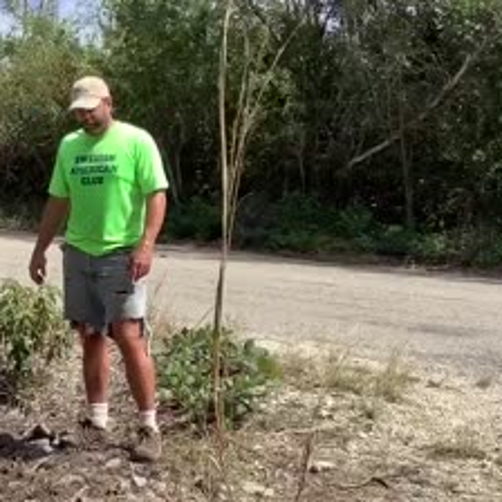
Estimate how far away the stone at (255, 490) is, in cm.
485.2
